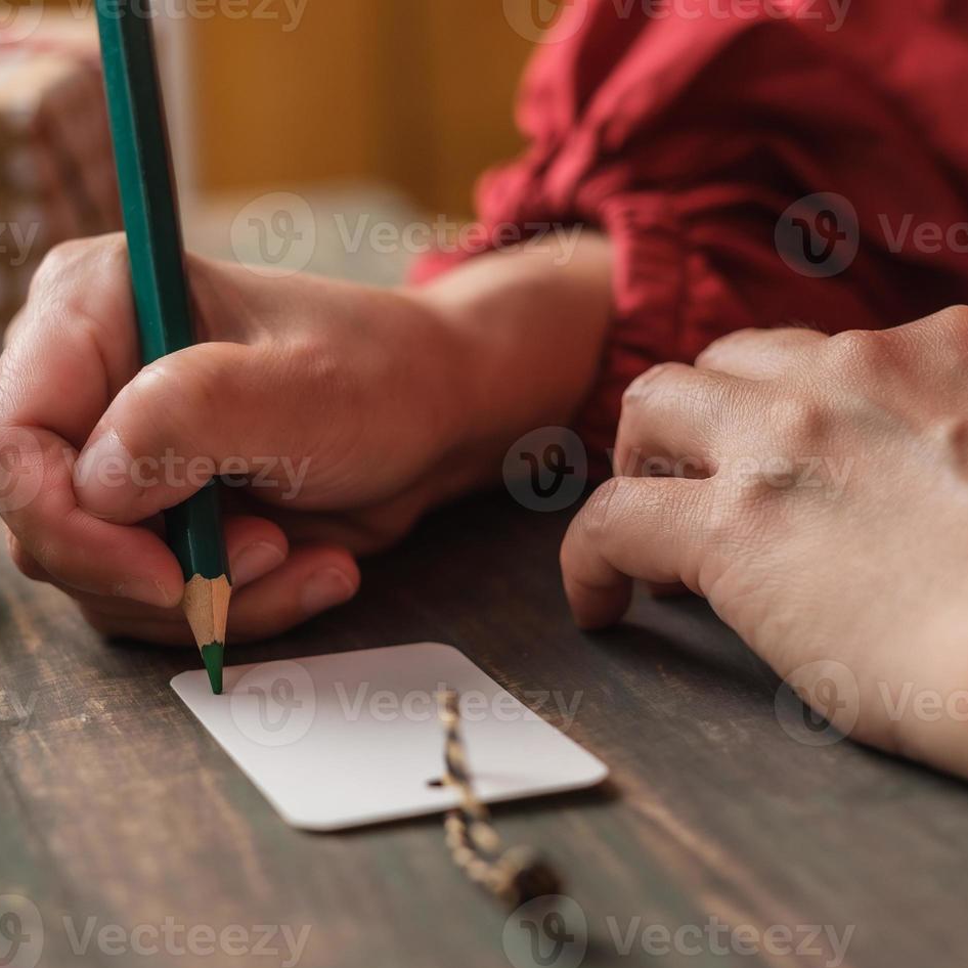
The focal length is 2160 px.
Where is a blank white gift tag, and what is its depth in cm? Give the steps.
Pixel: (382, 734)
Endpoints: (199, 719), (605, 764)
Apparent size = sqrt((605 - 199)^2 + (764 - 719)^2) = 408 px
Physical size: about 5.9 cm
Depth = focal length * physical size / apparent size = 2160 * 5.9 / 408 = 31.2 cm
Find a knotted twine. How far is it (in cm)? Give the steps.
Pixel: (478, 832)
Endpoints: (439, 694), (520, 906)
Apparent size = sqrt((520 - 439)^2 + (906 - 694)^2) = 227 px
Physical size: about 2.9 cm
Depth = focal length * physical size / apparent size = 2160 * 2.9 / 227 = 27.6 cm
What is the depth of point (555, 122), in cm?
46.7
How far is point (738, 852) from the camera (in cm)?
27.7
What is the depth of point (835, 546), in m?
0.313
